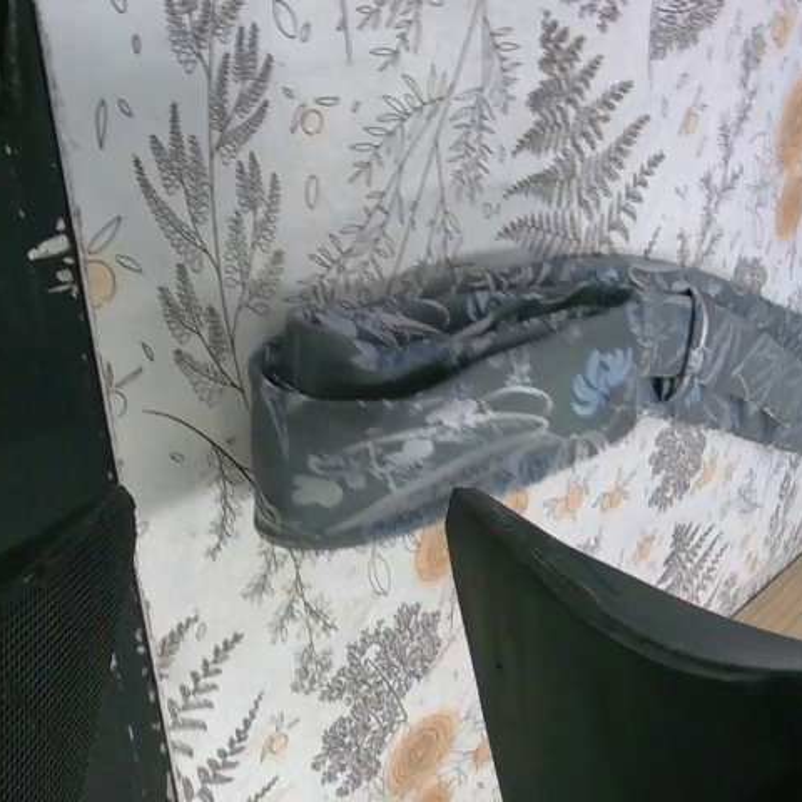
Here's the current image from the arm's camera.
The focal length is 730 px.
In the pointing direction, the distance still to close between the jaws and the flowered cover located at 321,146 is 8.5 cm.
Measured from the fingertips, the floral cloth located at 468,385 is 5.4 cm away.
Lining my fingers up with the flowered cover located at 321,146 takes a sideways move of 0.7 cm right.
